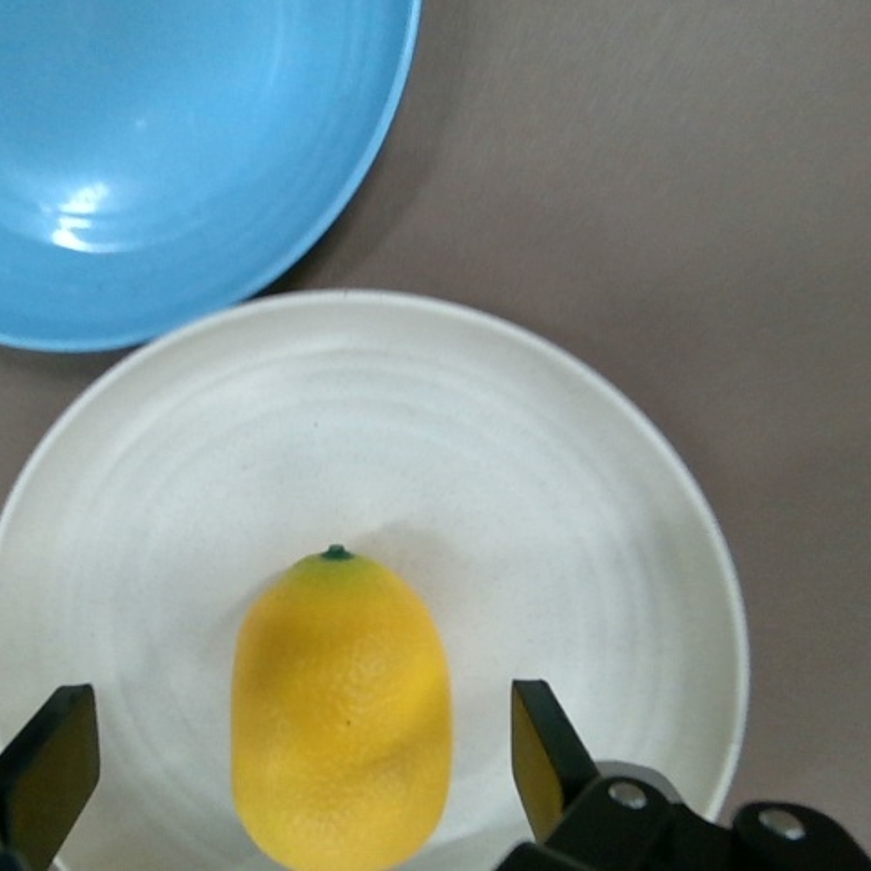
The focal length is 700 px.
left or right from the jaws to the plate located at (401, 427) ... Right
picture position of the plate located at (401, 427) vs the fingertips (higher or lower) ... Higher
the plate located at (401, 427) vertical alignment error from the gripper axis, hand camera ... Up by 6 cm
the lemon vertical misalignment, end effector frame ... Down by 1 cm
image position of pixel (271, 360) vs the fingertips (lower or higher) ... Higher
